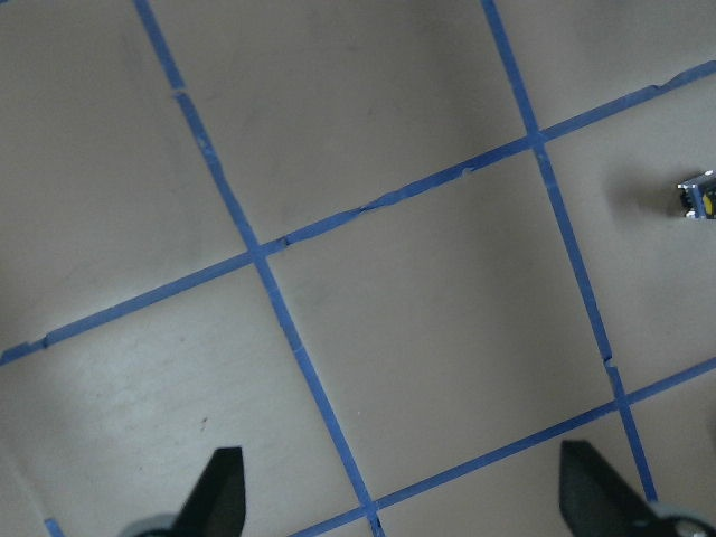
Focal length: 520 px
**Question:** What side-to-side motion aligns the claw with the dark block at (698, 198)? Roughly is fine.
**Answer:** right by 26 centimeters

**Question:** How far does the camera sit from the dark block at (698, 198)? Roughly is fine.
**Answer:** 41 centimeters

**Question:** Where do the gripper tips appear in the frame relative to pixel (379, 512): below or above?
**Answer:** above

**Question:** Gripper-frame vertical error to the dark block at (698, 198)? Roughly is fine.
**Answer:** up by 8 centimeters

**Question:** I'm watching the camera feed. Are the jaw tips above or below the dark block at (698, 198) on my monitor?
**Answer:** below

